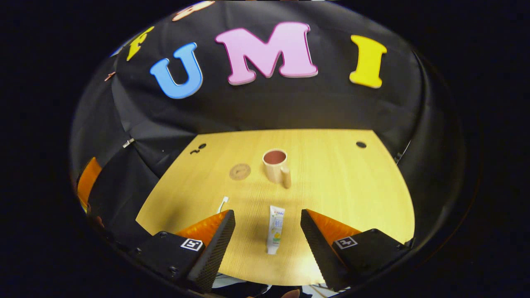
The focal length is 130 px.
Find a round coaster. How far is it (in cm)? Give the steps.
Pixel: (240, 171)
Edges: (229, 175), (250, 168)
Size in pixels = √((250 − 229)² + (175 − 168)²) = 22 px
Physical size ≈ 8.9 cm
Distance from the camera = focal length × physical size ÷ size in pixels = 130 × 8.9 ÷ 22 = 52.6 cm
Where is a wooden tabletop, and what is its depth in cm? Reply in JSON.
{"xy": [339, 194], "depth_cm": 34.9}
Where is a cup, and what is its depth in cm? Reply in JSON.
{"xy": [275, 164], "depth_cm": 39.0}
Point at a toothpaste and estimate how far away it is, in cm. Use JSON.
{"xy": [275, 229], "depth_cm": 30.6}
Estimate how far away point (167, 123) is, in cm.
69.9
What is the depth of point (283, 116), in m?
0.626
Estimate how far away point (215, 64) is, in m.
0.409
